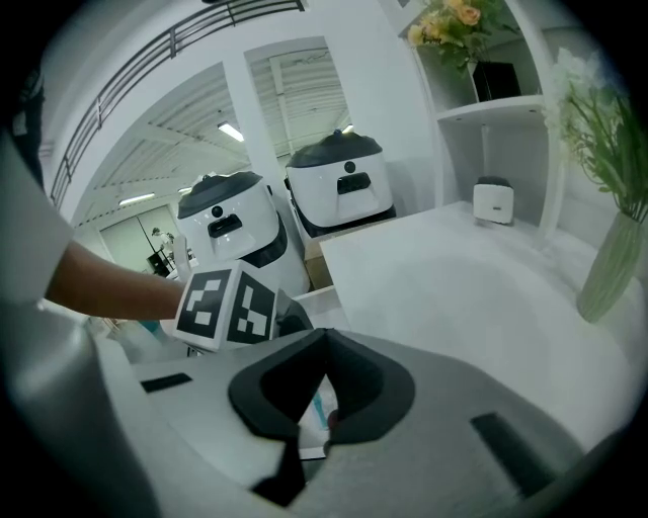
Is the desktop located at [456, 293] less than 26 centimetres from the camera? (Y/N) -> Y
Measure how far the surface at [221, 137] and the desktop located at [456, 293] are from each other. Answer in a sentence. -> It's about 449.7 centimetres.
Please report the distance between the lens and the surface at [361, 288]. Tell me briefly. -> Roughly 20.7 centimetres from the viewpoint.
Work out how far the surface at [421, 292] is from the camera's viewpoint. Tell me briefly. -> Approximately 17.0 centimetres.
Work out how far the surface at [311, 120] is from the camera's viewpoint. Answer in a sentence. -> It's roughly 354.0 centimetres from the lens.
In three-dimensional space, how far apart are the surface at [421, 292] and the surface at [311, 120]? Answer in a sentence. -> That's roughly 514.3 centimetres.
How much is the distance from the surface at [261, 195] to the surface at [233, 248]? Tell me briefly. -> Roughly 30.8 centimetres in a straight line.
